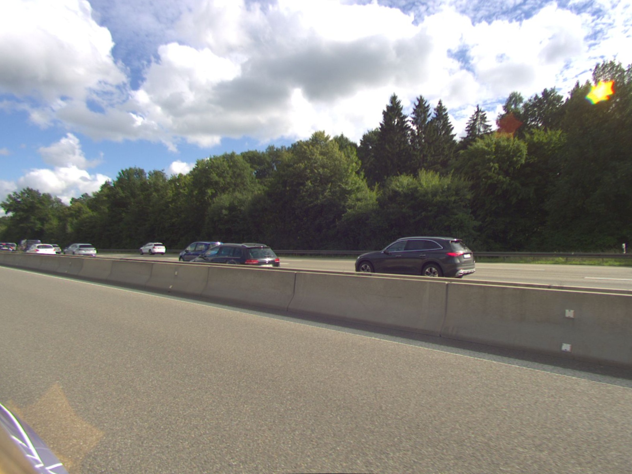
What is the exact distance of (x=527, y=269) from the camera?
805 inches

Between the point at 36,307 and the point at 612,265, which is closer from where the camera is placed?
the point at 36,307

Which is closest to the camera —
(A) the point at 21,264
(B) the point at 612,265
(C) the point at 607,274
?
(C) the point at 607,274

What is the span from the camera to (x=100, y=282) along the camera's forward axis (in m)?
15.9

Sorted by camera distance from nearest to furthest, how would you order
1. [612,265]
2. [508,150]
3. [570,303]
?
[570,303], [612,265], [508,150]

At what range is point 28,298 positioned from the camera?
11264 mm

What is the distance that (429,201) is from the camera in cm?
3621

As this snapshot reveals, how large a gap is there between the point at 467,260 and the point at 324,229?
3387cm

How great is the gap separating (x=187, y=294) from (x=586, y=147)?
3873 cm

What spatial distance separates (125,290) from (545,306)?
39.1 feet

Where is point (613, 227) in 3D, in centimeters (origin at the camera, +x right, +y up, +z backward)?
(2724, 87, -3487)

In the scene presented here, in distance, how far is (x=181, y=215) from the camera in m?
71.5

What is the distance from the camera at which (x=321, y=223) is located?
45.7 metres

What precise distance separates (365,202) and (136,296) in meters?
36.0

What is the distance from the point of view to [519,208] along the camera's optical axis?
47.0 metres

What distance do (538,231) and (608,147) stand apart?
10371 mm

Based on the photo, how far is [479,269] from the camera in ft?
41.6

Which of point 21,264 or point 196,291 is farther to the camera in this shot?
point 21,264

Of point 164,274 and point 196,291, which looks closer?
point 196,291

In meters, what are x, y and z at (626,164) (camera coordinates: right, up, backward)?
(27.43, 6.27, -33.51)

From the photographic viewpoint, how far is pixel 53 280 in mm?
17135

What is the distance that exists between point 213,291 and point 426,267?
286 inches

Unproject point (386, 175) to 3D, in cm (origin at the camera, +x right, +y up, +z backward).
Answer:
(1288, 1094, -7133)
